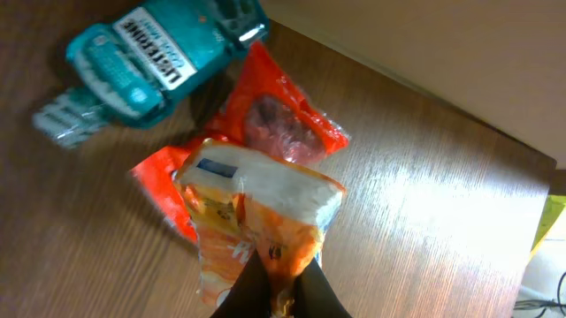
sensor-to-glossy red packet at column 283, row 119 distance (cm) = 20.5
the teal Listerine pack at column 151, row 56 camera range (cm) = 19.8
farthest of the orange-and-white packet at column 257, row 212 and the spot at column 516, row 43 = spot at column 516, row 43
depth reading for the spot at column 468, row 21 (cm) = 19.2
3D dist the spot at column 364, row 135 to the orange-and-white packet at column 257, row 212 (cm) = 22.1
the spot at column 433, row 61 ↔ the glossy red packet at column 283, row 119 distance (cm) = 14.6
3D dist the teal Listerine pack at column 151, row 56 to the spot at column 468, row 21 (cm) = 21.8
